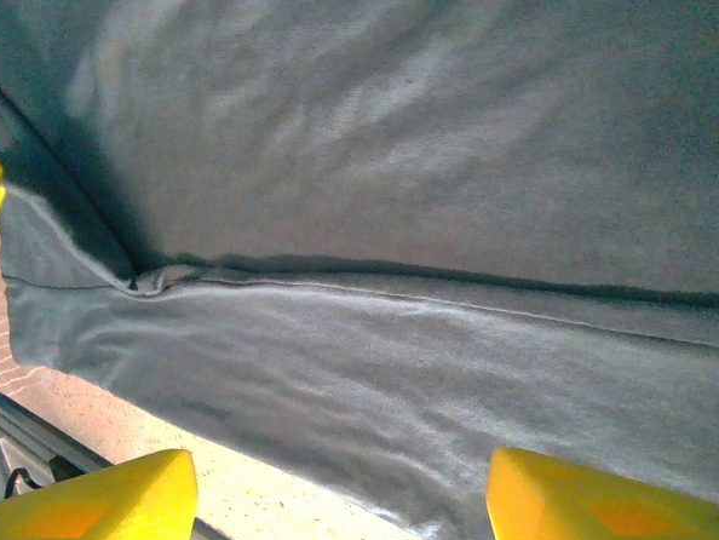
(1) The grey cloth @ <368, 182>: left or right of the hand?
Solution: For the grey cloth @ <368, 182>, it's right.
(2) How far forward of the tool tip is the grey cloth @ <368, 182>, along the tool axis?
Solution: About 12.3 cm along the axis.
